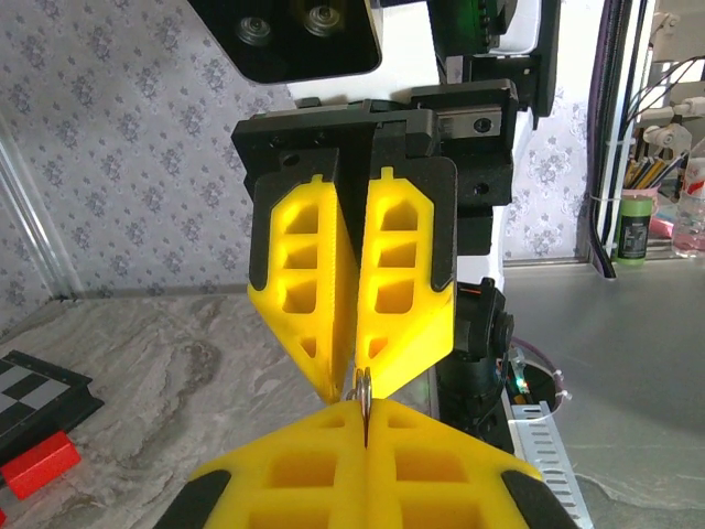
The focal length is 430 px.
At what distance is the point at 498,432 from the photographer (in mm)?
438

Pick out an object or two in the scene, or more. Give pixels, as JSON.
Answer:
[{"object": "thin wire keyring", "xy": [362, 388]}]

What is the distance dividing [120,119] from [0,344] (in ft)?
1.387

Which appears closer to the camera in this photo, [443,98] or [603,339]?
[443,98]

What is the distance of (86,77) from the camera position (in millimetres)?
703

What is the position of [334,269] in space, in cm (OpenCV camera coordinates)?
(-0.7, 0.1, 12.2)

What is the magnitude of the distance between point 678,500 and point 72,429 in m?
0.638

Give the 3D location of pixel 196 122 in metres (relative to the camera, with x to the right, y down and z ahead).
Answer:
(-0.270, -0.239, 0.720)

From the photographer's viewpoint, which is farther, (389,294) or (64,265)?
(64,265)

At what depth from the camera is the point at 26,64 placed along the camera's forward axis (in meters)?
0.700

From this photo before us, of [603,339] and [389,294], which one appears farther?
[603,339]

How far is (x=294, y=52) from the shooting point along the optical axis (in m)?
0.112

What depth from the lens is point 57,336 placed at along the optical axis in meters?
0.708

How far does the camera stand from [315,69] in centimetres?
11.7

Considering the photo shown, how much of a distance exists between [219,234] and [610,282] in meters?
0.677

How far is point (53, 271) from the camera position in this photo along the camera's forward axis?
0.862 metres

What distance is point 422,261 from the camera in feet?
0.380

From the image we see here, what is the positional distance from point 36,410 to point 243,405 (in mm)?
235
